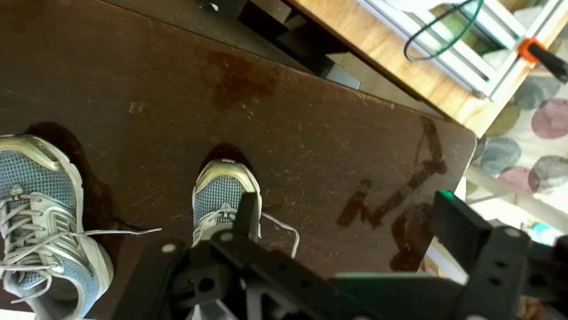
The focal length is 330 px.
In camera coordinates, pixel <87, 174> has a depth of 19 inches.
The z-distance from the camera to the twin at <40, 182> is 16 inches.
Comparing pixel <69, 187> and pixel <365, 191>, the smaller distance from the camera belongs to pixel <69, 187>.
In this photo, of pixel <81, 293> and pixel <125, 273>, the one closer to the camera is pixel <81, 293>.
